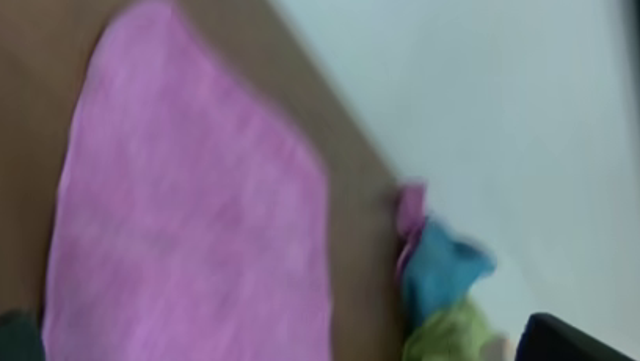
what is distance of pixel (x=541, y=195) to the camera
roughly 95.1 centimeters
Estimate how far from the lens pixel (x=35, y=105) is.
roughly 25.1 centimeters
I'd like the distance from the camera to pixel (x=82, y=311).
roughly 24.3 centimeters
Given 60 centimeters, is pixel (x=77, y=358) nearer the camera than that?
yes
